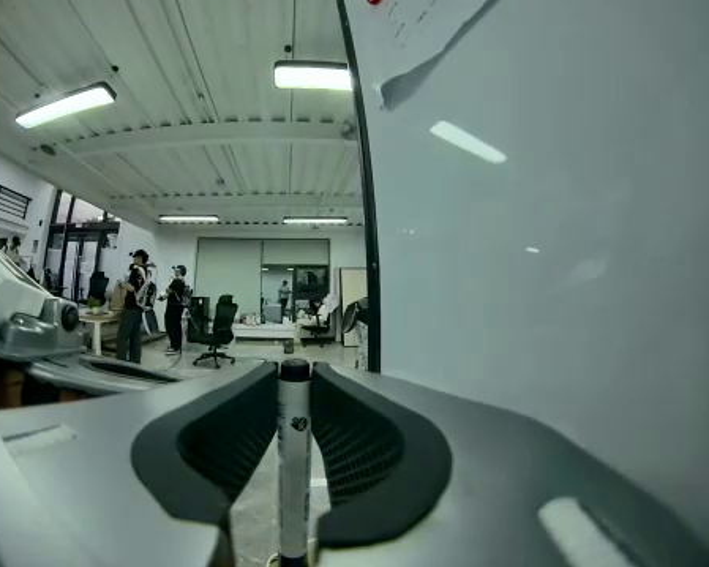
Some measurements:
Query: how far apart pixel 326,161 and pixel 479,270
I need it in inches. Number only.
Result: 123.3
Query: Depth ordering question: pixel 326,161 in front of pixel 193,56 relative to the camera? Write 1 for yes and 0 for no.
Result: 0
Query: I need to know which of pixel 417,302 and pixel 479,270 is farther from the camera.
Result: pixel 417,302
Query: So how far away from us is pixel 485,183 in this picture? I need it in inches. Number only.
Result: 4.2
